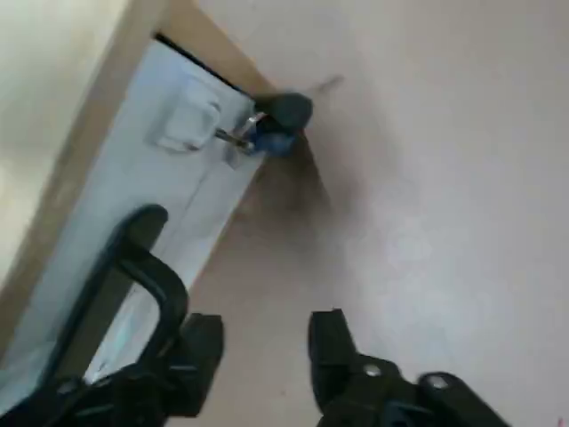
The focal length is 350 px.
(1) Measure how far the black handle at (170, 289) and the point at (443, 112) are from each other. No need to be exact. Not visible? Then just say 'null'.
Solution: 9 inches.
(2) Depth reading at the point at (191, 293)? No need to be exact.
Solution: 12 inches.
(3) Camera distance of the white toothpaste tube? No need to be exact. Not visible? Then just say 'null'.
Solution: null
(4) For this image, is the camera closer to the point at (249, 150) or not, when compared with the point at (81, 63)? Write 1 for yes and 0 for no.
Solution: 0
